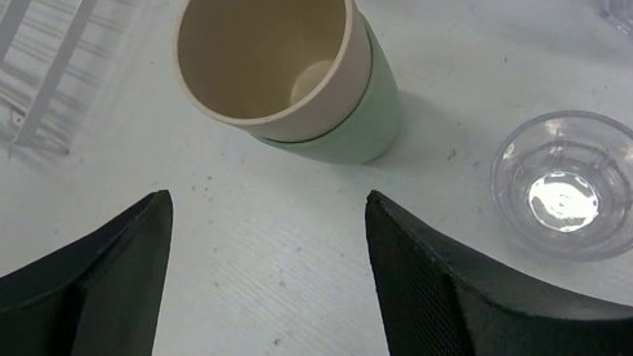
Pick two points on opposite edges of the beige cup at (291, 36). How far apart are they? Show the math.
Actual span ≈ 7.6 cm
Opposite edges: (183, 84), (356, 9)
Span in pixels = √((356 - 183)² + (84 - 9)²) = 189 px
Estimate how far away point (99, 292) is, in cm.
8.7
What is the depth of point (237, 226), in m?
0.354
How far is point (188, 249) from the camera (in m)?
0.368
